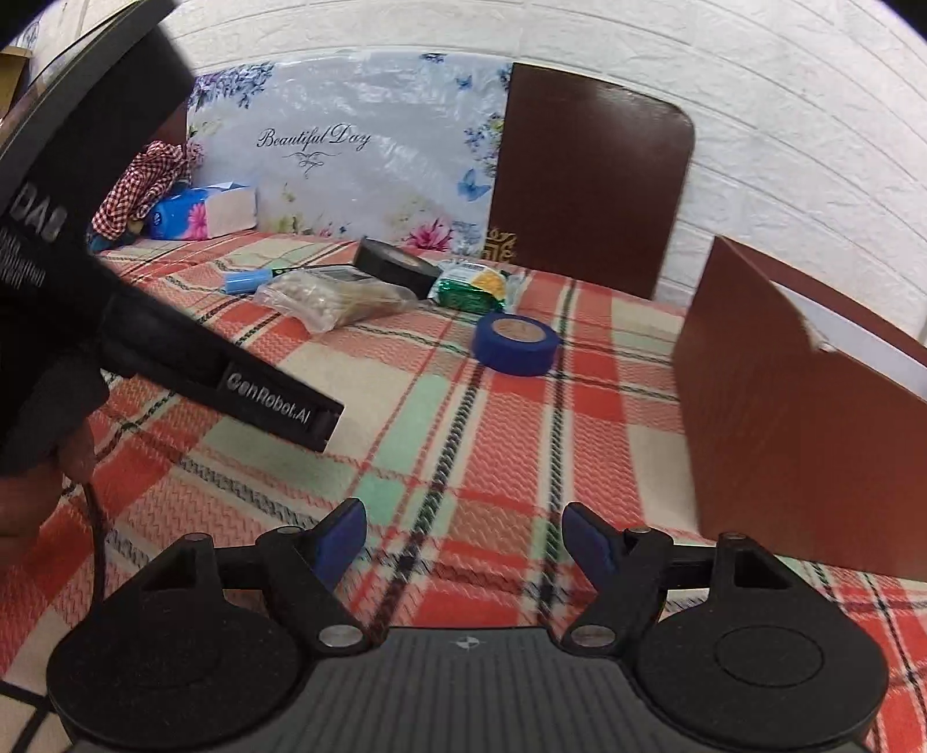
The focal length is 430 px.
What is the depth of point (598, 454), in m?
0.210
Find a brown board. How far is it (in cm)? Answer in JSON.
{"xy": [586, 173], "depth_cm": 40.3}
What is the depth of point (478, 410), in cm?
22.3
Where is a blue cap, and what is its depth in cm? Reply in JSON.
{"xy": [250, 281], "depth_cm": 29.8}
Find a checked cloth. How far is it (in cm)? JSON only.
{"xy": [145, 185], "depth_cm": 38.5}
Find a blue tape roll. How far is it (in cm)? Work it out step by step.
Position in the image: (515, 342)
Edges: (473, 334), (556, 356)
Span in pixels = sqrt((556 - 473)**2 + (356 - 334)**2) = 86 px
Physical span ~ 5.4 cm
Depth = focal length * physical span / span in pixels = 430 * 5.4 / 86 = 27.0 cm
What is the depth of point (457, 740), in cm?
3.7
